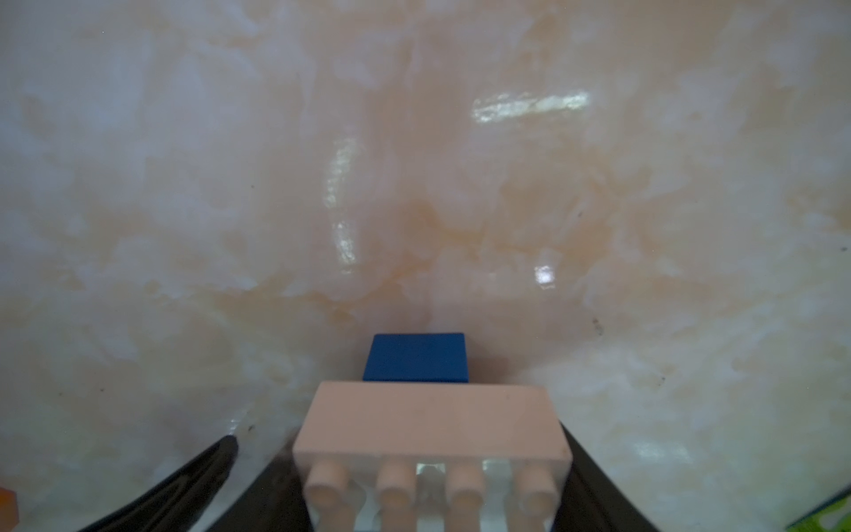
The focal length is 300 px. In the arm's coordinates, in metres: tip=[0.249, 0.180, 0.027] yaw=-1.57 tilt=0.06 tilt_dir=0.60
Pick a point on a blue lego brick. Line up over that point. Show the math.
Blue lego brick: pixel (416, 356)
Where the gripper would land: (427, 381)
Gap right in the image ≈ -0.003 m
Gap up in the image ≈ 0.021 m
Image right, in the arm's axes = (cos(yaw), sin(yaw)) = (cos(-1.57), sin(-1.57)) = (0.001, -1.000)
Image up, in the arm's axes = (-sin(yaw), cos(yaw)) = (1.000, 0.001)
Move = gap right × image right + gap up × image up = -0.003 × (0.001, -1.000) + 0.021 × (1.000, 0.001) = (0.021, 0.003) m
New position = tip + move = (0.249, 0.180) + (0.021, 0.003) = (0.270, 0.183) m
Distance to move = √(0.021² + 0.003²) = 0.021 m
Lined up to begin with (within 0.02 m)? 0.021 ≥ 0.02, so no
